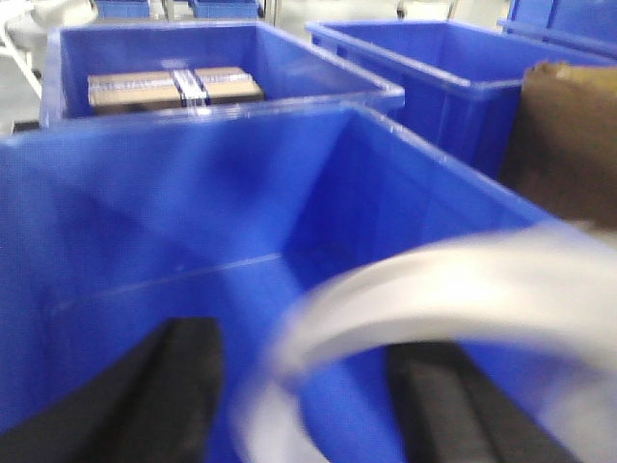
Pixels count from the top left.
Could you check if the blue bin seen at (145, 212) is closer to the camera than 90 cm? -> yes
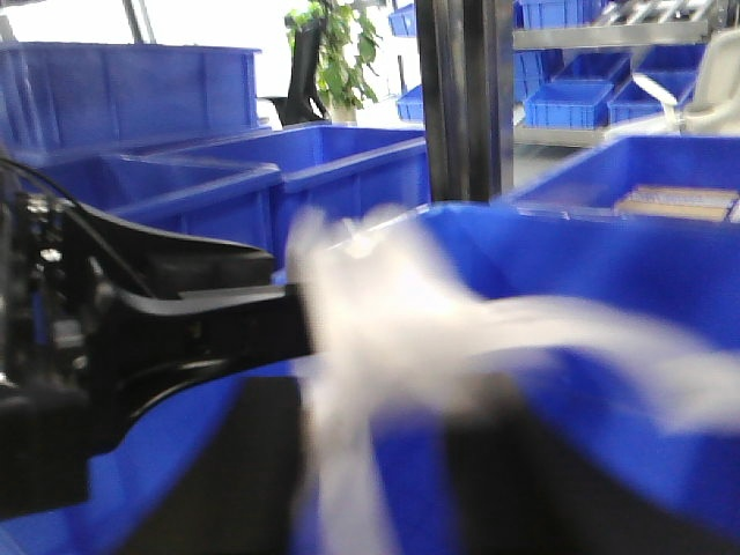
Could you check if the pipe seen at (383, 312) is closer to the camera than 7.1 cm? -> no
